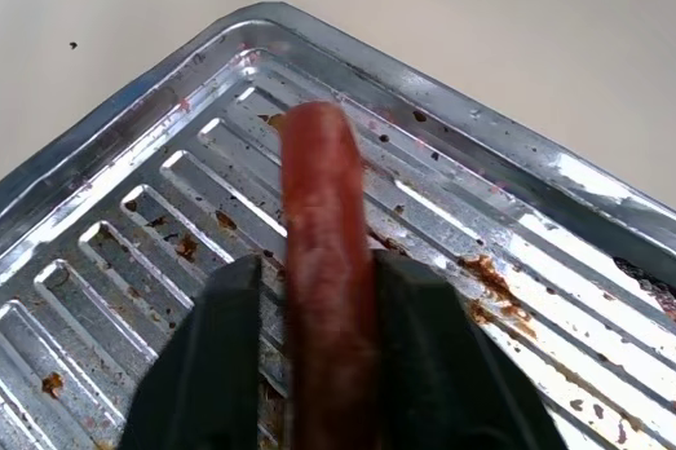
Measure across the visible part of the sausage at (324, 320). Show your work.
True span ≈ 1.5 cm
Edge pixels: (287, 321), (375, 319)
Span in pixels = √((375 - 287)² + (321 - 319)²) = 88 px
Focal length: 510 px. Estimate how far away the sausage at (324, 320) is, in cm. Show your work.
Depth = focal length × true span / span in pixels = 510 × 1.5 / 88 = 8.7 cm
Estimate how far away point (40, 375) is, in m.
0.10
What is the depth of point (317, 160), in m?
0.10
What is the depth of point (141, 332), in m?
0.11
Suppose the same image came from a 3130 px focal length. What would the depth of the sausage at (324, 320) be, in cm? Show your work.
Depth = focal length × true span / span in pixels = 3130 × 1.5 / 88 = 53.4 cm
